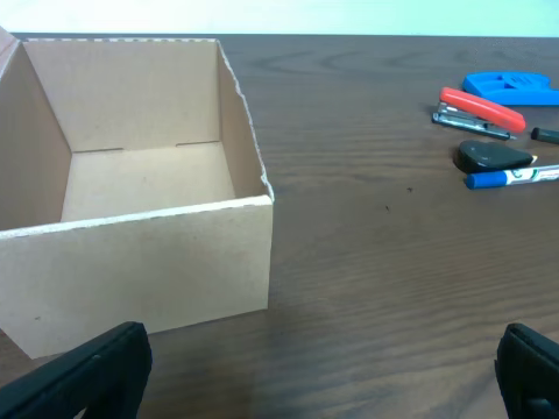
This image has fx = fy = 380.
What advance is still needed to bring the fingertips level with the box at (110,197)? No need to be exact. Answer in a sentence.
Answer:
Moving straight along its axis, the tool tip reaches the level of the box at (110,197) after 0.20 metres.
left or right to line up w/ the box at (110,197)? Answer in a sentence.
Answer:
Relative to my fingers, the box at (110,197) is on my left.
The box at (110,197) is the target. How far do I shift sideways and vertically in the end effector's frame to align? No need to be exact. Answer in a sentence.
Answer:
In the gripper's frame, pointing the fingers straight at the box at (110,197) calls for a shift of 0.17 metres to the left and 0.05 metres down.
